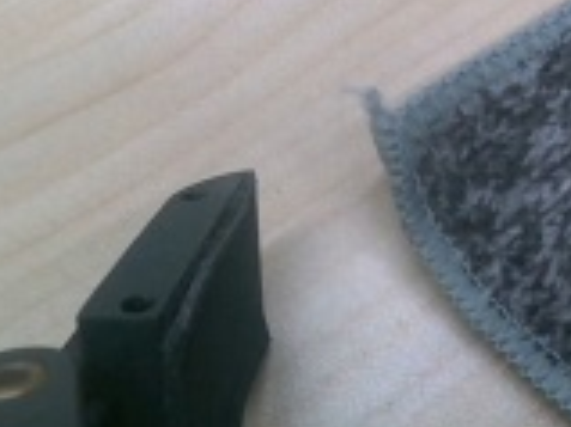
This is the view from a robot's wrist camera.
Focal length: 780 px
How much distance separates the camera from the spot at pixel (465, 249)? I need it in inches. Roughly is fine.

Somewhere near 4 in.

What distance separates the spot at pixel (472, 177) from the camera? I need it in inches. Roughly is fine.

The spot at pixel (472, 177) sits about 4 in away.

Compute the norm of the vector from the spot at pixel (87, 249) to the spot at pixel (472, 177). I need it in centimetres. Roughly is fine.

Close to 6 cm.

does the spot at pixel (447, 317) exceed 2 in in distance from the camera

Yes.

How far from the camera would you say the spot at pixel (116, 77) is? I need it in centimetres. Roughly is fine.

About 13 cm from the camera.

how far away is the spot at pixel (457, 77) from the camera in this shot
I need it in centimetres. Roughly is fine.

That's 12 cm.

